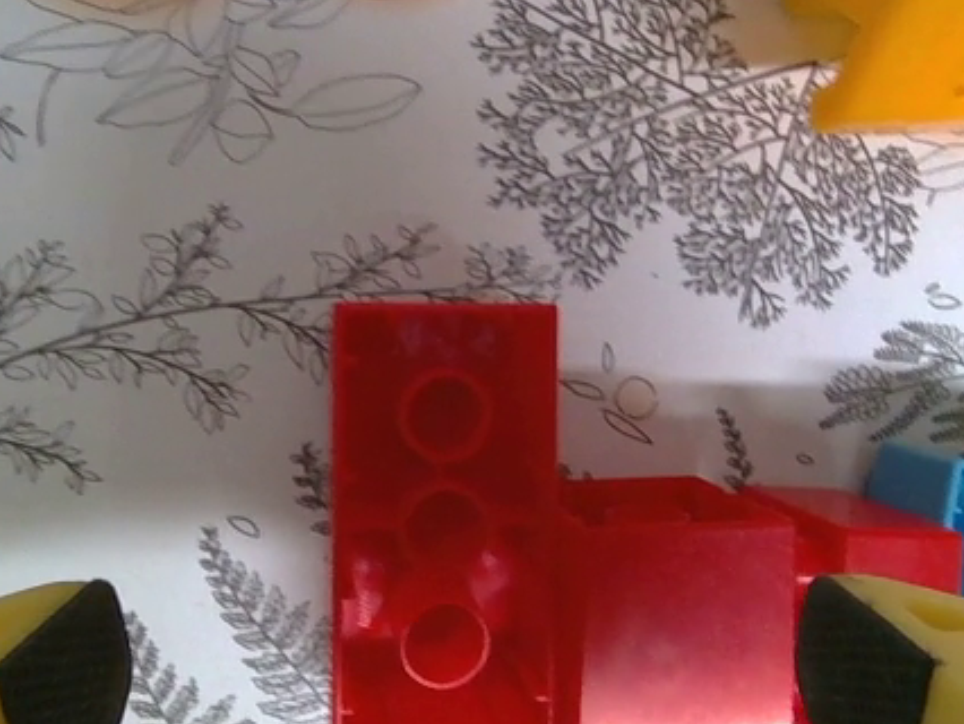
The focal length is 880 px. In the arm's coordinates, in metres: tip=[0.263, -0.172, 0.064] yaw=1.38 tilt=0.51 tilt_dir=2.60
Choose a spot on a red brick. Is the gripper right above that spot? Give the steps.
Red brick: pixel (442, 557)
Spot straight below the gripper: (418, 549)
Gap right in the image: about 0.003 m
Gap up in the image: about -0.001 m
Image right, in the arm's axes = (cos(yaw), sin(yaw)) = (cos(1.38), sin(1.38)) = (0.190, 0.982)
Image up, in the arm's axes = (-sin(yaw), cos(yaw)) = (-0.982, 0.190)
Move = gap right * image right + gap up * image up = 0.003 * (0.190, 0.982) + (-0.001) * (-0.982, 0.190) = (0.002, 0.003) m
Target = tip + move = (0.263, -0.172) + (0.002, 0.003) = (0.265, -0.169) m
Length of the move = sqrt(0.002^2 + 0.003^2) = 0.004 m
Lined up (within 0.02 m)? 0.004 < 0.02, so yes
